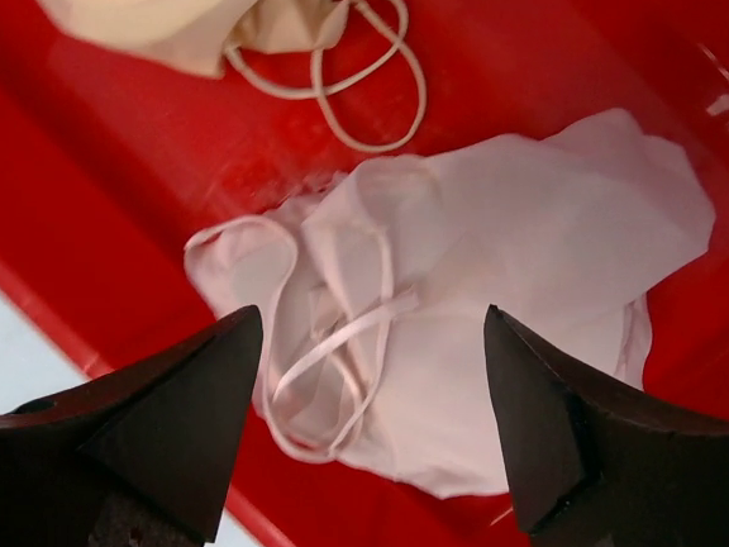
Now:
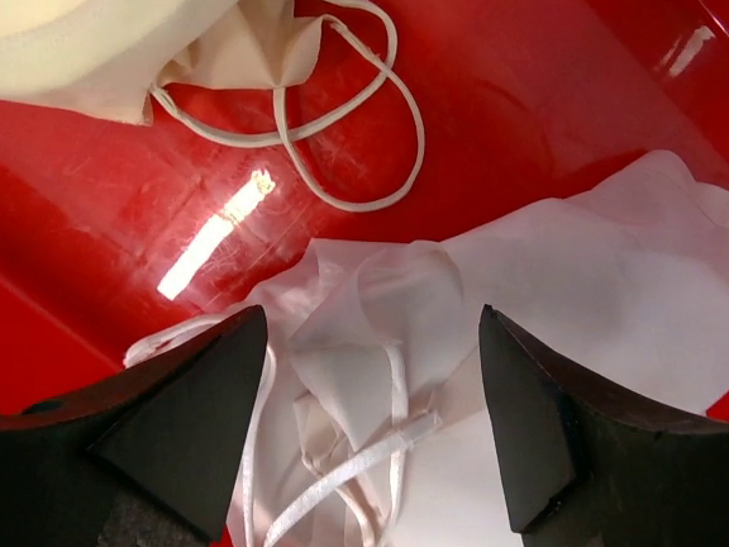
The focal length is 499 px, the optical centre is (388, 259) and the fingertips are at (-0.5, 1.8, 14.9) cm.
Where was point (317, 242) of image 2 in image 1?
[339, 174]
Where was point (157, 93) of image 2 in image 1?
[229, 51]
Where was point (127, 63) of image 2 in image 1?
[208, 22]
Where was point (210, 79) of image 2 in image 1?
[268, 44]
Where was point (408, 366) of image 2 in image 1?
[396, 255]
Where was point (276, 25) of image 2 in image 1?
[317, 6]
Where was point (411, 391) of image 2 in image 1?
[398, 279]
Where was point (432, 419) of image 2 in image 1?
[412, 299]
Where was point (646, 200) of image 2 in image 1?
[598, 144]
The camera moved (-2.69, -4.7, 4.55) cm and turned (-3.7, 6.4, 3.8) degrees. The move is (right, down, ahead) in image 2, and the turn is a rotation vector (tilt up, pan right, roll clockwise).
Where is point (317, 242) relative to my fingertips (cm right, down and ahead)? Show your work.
Same point in image 1: (339, 174)
Lens distortion: small
Corrected for the turn = (339, 174) rotated by (3.7, -6.4, -3.8) degrees = (274, 144)
Parallax in y = 144 - 242 = -98 px
Pixels from centre = 144 - 259 = -115 px
Depth = (focal length × move down - pixels from centre × move ahead) / parallax = (499 × (-4.7) - (-115) × 4.55) / (-98) = (-2345.3 - (-523.25)) / (-98) = -1822.05 / (-98) = 18.6 cm
Right of the camera = (x - centre x) × depth / focal length = (317 - 388) × 18.6 / 499 = -2.6 cm
Down from the camera = (y - centre y) × depth / focal length = (242 - 259) × 18.6 / 499 = -0.6 cm
Offset = (right, down, depth) - fingertips = (-2.6, -0.6, 18.6) - (-0.5, 1.8, 14.9) = (-2.1, -2.4, 3.7) cm
Between the fingers? no
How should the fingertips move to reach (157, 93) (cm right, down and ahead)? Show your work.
Same point in image 1: (229, 51)
Lens distortion: small
Corrected for the turn = (229, 51) rotated by (3.7, -6.4, -3.8) degrees = (143, 15)
Parallax in y = 15 - 93 = -78 px
Pixels from centre = 15 - 259 = -244 px
Depth = (focal length × move down - pixels from centre × move ahead) / parallax = (499 × (-4.7) - (-244) × 4.55) / (-78) = (-2345.3 - (-1110.2)) / (-78) = -1235.1 / (-78) = 15.8 cm
Right of the camera ≈ -7.5 cm
Down from the camera ≈ -5.4 cm
Offset = (right, down, depth) - fingertips = (-7.5, -5.4, 15.8) - (-0.5, 1.8, 14.9) = (-7.0, -7.2, 0.9) cm
Between the fingers? no
